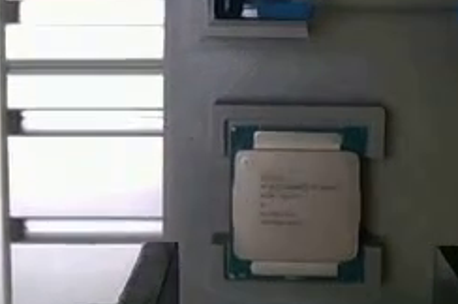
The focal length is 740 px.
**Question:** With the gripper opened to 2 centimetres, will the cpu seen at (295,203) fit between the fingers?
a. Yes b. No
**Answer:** b

